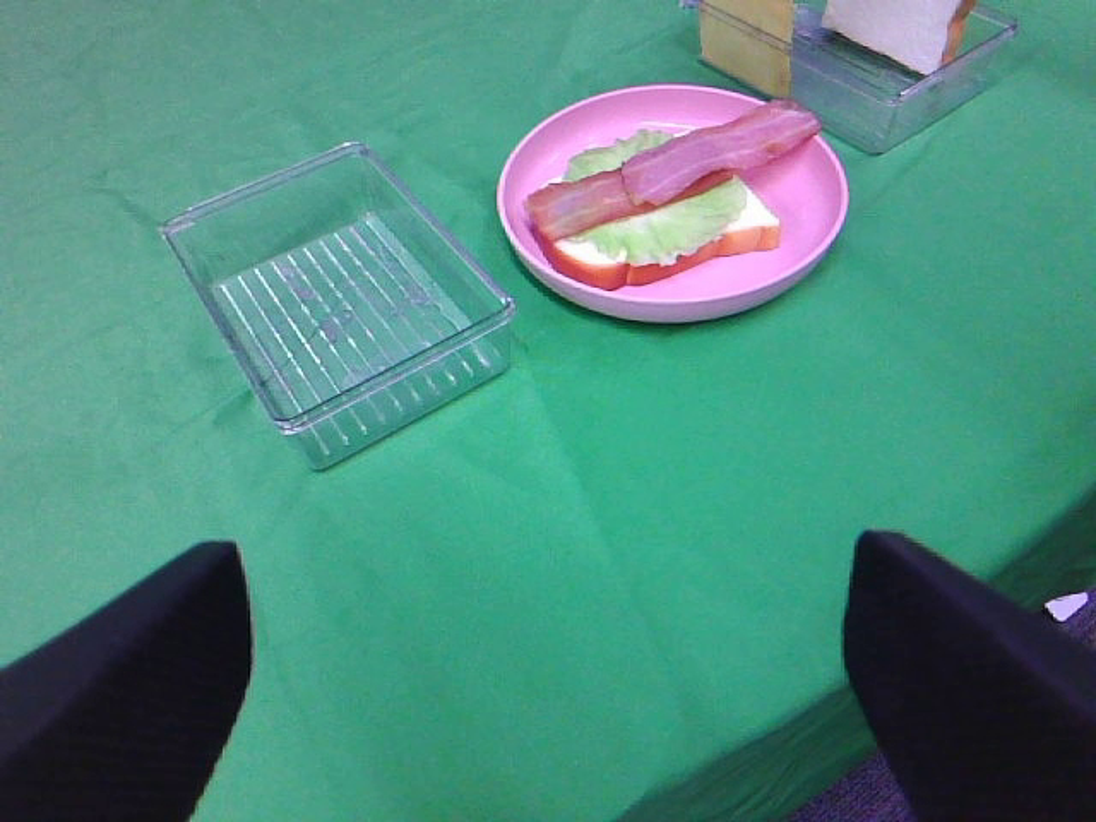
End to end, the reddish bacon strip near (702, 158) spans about 19.1 centimetres.
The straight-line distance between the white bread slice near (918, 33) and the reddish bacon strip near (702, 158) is 21.8 centimetres.
